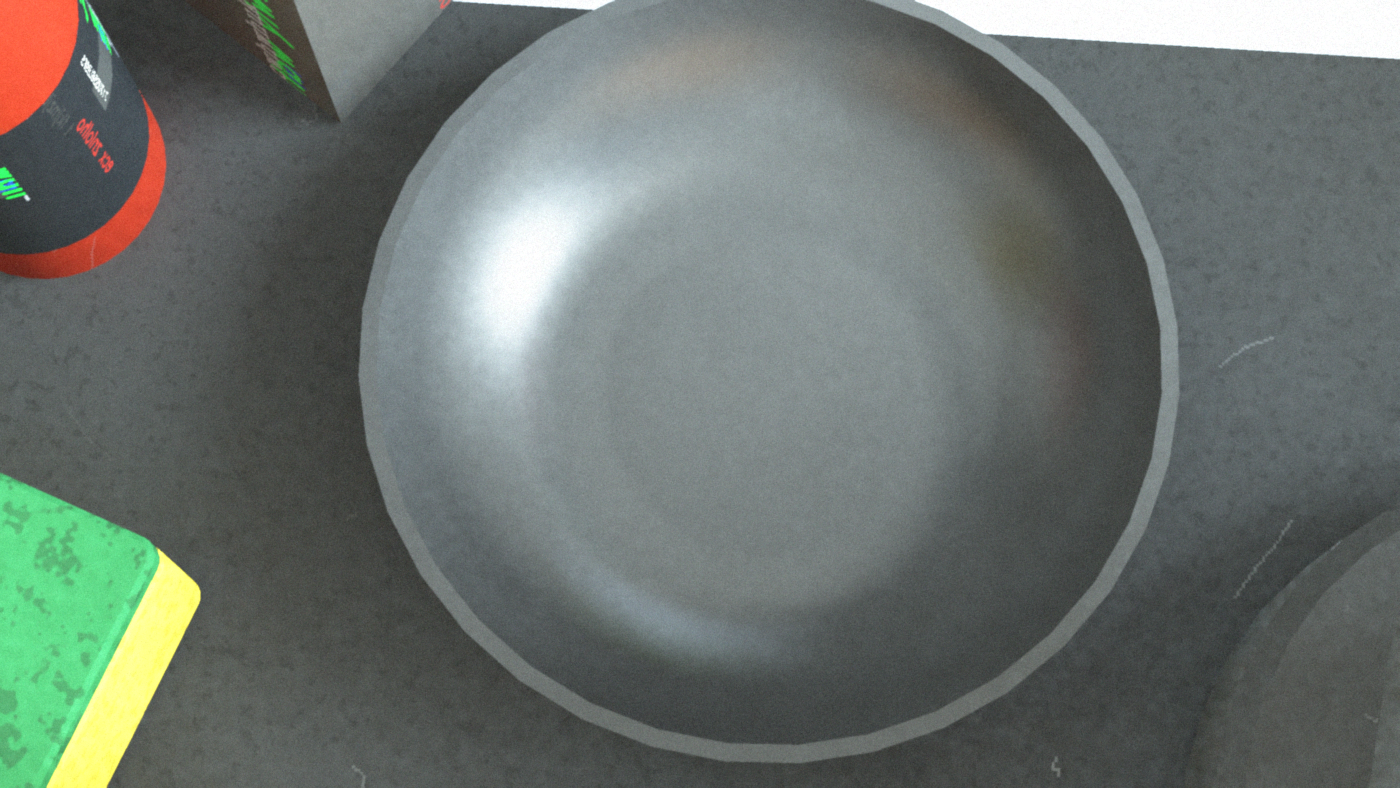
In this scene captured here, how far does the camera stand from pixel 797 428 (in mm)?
442

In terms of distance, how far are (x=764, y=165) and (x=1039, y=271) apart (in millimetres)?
55

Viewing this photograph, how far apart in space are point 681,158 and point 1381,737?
17.3 centimetres

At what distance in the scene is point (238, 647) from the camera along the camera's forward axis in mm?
436

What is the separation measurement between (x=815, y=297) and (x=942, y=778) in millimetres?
90

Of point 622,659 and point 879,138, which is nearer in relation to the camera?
point 622,659

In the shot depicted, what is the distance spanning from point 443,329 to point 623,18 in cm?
6.4

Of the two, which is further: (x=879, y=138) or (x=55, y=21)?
(x=879, y=138)

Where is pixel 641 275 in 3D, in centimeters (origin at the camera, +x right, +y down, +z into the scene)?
(-1.1, -2.2, 44.9)

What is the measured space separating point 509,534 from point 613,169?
71 millimetres

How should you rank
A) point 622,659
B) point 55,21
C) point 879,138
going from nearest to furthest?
point 55,21 → point 622,659 → point 879,138

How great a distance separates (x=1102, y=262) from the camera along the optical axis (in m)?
0.432

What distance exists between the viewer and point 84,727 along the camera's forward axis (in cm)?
40.0

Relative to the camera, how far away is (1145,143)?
1.512 ft

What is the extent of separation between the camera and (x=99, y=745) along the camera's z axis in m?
0.413

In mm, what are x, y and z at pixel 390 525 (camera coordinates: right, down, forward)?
(-56, 24, 442)

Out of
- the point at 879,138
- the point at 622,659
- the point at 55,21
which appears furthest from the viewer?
the point at 879,138

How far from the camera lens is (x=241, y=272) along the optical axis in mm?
454

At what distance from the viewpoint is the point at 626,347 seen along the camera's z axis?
44.6cm

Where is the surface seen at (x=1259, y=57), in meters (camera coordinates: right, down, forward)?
(0.107, -0.064, 0.465)

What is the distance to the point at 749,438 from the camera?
442 mm

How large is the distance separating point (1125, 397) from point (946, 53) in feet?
0.228
